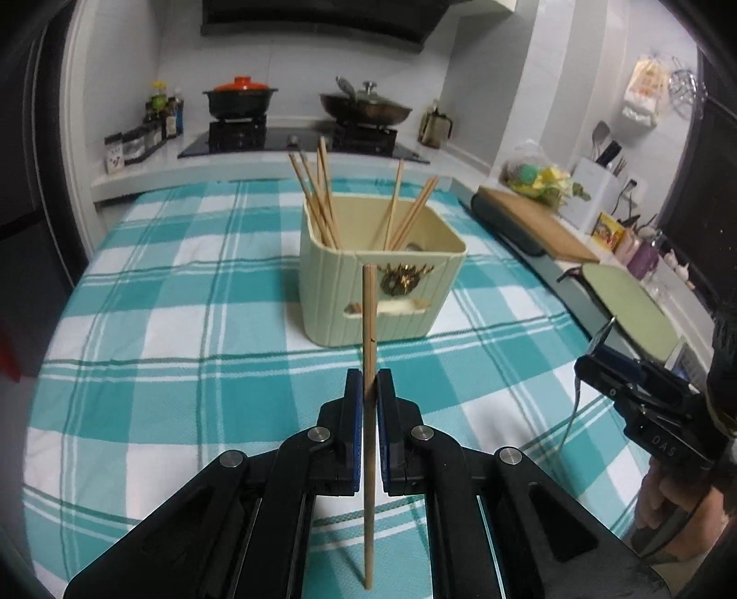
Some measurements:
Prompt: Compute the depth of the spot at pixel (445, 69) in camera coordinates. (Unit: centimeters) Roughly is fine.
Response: 94

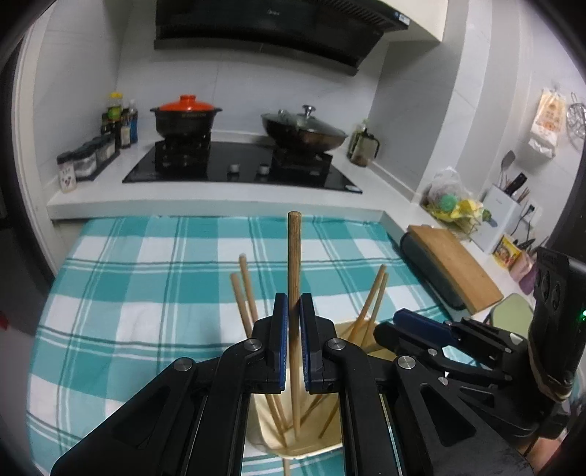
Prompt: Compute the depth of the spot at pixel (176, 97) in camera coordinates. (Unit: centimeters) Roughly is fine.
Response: 74

